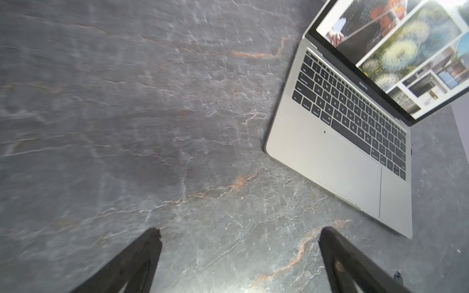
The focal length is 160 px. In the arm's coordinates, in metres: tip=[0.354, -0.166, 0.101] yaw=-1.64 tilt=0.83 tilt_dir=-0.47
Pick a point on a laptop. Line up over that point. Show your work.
Laptop: pixel (380, 65)
Going straight down, the gripper lands at: (203, 218)
Gap right in the picture ~ 0.290 m
Gap up in the picture ~ 0.230 m
Picture right, in the arm's axes = (cos(yaw), sin(yaw)) = (cos(-1.64), sin(-1.64)) = (-0.069, -0.998)
Picture up, in the arm's axes = (-sin(yaw), cos(yaw)) = (0.998, -0.069)
Move = gap right * picture right + gap up * picture up = 0.290 * (-0.069, -0.998) + 0.230 * (0.998, -0.069) = (0.210, -0.305) m
Goal = tip + move = (0.354, -0.166) + (0.210, -0.305) = (0.564, -0.471) m
Length of the move = sqrt(0.210**2 + (-0.305)**2) = 0.370 m
Lined up already (within 0.02 m)? 0.370 >= 0.02, so no
